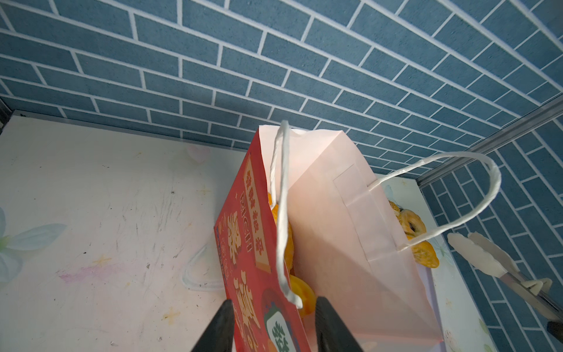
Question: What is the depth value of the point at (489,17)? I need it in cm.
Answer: 33.2 centimetres or so.

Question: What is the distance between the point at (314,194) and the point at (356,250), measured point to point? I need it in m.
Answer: ~0.085 metres

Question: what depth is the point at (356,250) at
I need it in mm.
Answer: It's 227 millimetres away.

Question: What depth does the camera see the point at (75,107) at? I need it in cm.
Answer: 38.1 centimetres, roughly.

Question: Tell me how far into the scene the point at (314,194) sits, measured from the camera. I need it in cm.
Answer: Its depth is about 27.6 centimetres.

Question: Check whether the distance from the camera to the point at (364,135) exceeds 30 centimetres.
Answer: yes

